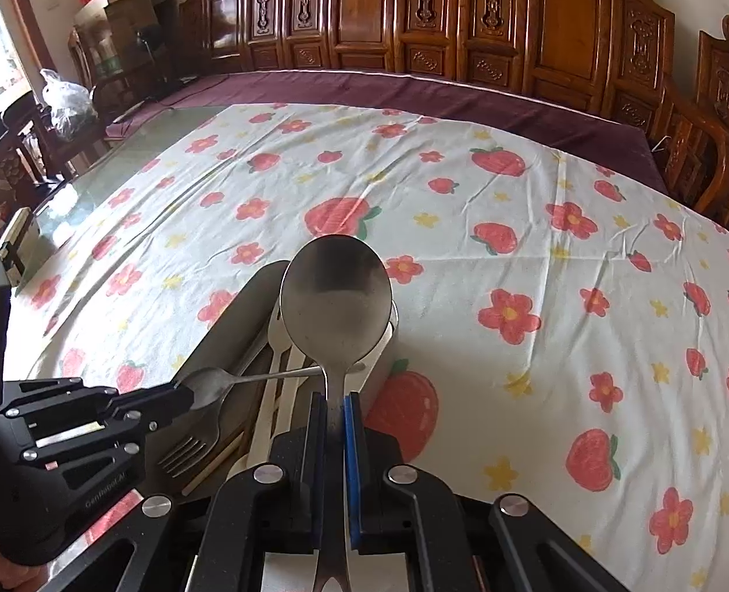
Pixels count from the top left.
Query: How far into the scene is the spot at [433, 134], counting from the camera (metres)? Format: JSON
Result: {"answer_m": 0.508}
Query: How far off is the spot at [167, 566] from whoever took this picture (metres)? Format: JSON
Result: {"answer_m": 0.046}
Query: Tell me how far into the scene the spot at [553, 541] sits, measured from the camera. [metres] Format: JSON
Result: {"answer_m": 0.052}
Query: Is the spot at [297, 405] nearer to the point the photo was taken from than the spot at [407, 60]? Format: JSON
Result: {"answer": true}
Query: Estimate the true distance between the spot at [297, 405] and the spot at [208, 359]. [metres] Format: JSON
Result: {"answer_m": 0.076}
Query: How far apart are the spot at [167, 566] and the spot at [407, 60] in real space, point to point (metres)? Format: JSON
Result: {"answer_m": 1.330}
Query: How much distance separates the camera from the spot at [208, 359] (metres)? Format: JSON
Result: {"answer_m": 0.249}
